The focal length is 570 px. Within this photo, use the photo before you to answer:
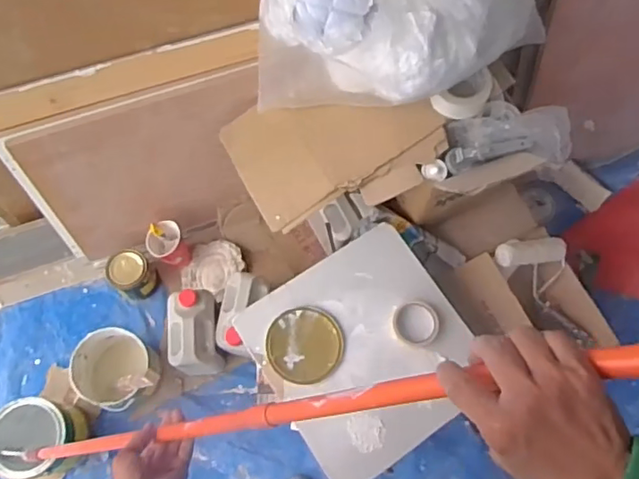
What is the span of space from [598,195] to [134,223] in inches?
52.47

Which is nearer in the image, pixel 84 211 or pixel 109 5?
pixel 109 5

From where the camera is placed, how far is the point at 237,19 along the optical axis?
45.84 inches

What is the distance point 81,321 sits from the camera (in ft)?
4.99

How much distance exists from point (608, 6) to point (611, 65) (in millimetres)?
194

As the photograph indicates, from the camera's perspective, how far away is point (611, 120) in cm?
163.1

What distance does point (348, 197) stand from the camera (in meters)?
1.38

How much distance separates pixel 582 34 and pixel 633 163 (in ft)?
1.88

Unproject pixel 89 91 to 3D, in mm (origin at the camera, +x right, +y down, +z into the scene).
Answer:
(-451, -291, 1128)

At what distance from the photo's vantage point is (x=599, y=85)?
1.54 m

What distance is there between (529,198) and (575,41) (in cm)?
41.2

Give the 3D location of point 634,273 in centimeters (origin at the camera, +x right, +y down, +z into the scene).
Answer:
(91.8, 10.0, 166.8)

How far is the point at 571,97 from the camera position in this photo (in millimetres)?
1540

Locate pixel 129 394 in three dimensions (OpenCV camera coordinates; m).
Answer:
(-0.425, 0.347, 1.283)

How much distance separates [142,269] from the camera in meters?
1.42

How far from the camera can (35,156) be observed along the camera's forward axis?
1190 millimetres

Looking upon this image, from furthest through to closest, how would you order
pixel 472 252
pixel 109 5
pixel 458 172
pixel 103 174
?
1. pixel 472 252
2. pixel 103 174
3. pixel 458 172
4. pixel 109 5

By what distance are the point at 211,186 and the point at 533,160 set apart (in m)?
0.79

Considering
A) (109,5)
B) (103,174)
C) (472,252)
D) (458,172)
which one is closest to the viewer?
(109,5)

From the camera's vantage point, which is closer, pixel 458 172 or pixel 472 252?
pixel 458 172

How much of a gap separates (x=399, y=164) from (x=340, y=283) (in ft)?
0.91

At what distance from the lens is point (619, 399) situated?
1501 millimetres

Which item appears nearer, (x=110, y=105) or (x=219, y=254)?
(x=110, y=105)
